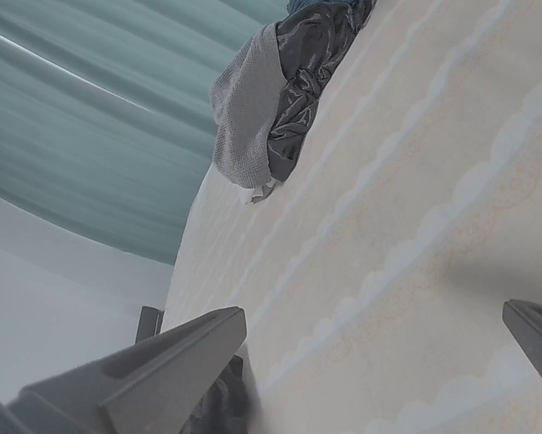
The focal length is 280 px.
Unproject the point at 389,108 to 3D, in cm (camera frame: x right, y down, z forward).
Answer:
(8.8, -8.3, 19.4)

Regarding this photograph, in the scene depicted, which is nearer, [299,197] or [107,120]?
[299,197]

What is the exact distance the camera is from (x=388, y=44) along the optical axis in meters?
0.225

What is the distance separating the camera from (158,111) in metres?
1.750

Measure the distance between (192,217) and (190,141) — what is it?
64.3 cm

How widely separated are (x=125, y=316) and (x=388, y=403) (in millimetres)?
3197

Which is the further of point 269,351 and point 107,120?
point 107,120

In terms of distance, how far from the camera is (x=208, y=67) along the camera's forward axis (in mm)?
1523

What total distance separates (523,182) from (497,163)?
0.058 feet

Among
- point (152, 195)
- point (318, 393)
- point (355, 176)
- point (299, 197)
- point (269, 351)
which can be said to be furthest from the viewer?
point (152, 195)

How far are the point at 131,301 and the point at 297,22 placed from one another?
2857 mm

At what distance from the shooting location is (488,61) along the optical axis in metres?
0.112

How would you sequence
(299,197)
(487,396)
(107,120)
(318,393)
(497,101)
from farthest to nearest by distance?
1. (107,120)
2. (299,197)
3. (318,393)
4. (497,101)
5. (487,396)

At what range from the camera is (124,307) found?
272.5 cm

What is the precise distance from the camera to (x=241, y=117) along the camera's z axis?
1.153ft

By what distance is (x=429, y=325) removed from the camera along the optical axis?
0.119 m

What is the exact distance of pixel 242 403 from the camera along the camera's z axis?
298 mm

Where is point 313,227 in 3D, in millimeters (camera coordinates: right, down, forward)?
(37, 10, 256)

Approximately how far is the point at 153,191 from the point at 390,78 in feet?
7.542

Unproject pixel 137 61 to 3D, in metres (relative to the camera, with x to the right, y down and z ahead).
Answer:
(-0.824, -0.835, 1.506)

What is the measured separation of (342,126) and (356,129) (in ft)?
0.103

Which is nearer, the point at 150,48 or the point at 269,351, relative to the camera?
the point at 269,351

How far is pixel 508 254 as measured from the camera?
0.088 m
